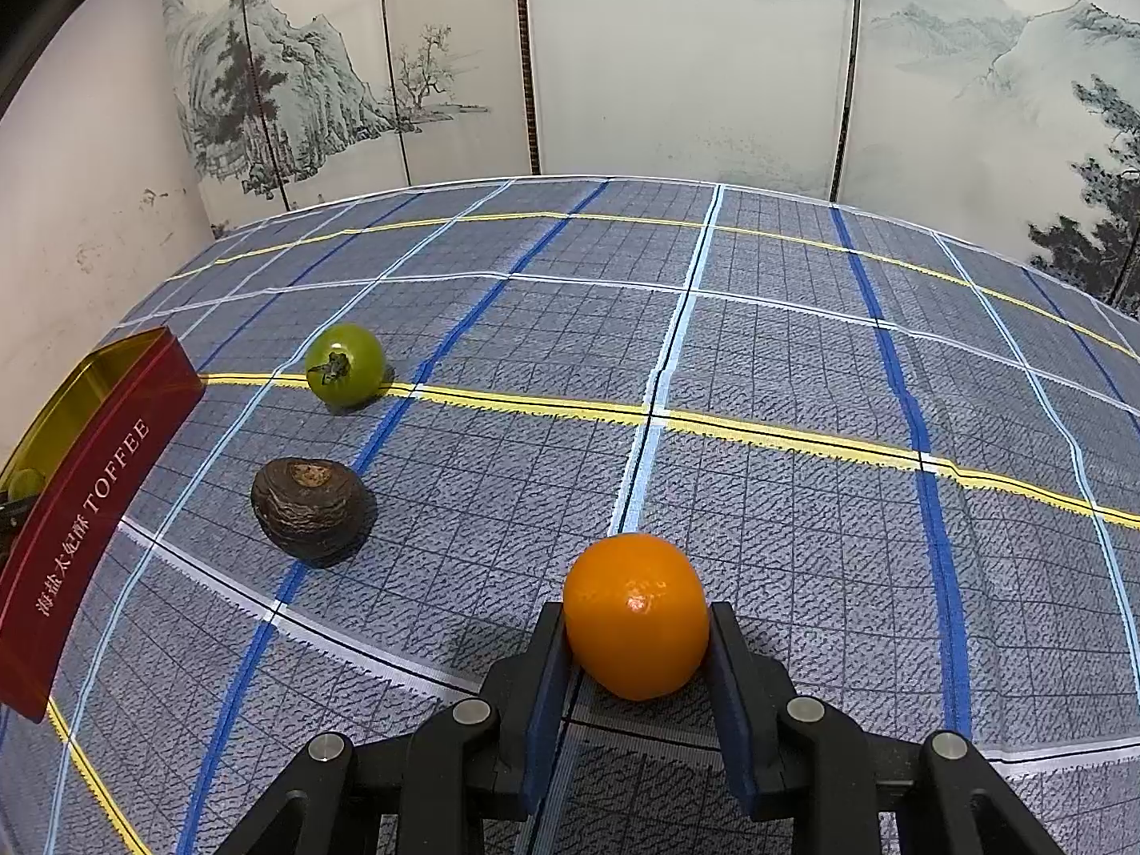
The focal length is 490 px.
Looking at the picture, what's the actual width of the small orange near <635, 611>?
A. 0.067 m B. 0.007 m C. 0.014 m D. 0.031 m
D. 0.031 m
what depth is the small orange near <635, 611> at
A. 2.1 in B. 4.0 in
B. 4.0 in
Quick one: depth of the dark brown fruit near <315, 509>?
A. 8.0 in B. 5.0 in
B. 5.0 in
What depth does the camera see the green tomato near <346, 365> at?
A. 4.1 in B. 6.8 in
B. 6.8 in
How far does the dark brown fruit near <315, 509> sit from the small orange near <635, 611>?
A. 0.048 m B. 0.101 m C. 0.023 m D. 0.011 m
B. 0.101 m
